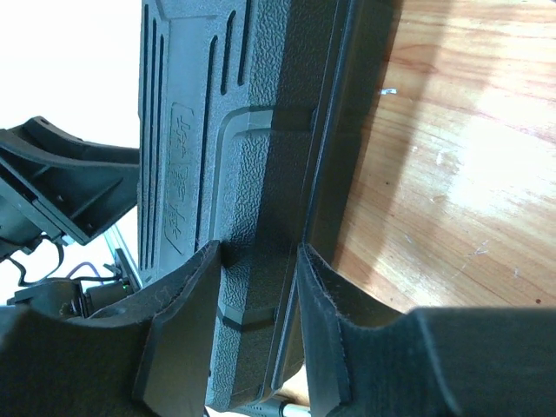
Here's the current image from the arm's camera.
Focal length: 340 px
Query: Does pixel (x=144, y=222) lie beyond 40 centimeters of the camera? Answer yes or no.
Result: No.
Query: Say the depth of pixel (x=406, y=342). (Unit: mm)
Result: The range from the camera to pixel (x=406, y=342) is 38 millimeters.
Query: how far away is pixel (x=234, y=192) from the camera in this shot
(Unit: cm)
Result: Pixel (x=234, y=192) sits 13.1 centimeters from the camera.
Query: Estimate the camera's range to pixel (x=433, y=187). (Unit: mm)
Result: The distance between the lens and pixel (x=433, y=187) is 138 millimeters.
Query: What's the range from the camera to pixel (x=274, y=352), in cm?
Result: In camera coordinates, pixel (x=274, y=352) has a depth of 16.0 centimeters.
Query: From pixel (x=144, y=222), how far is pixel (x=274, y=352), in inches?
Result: From pixel (x=144, y=222) to pixel (x=274, y=352) it is 4.9 inches.
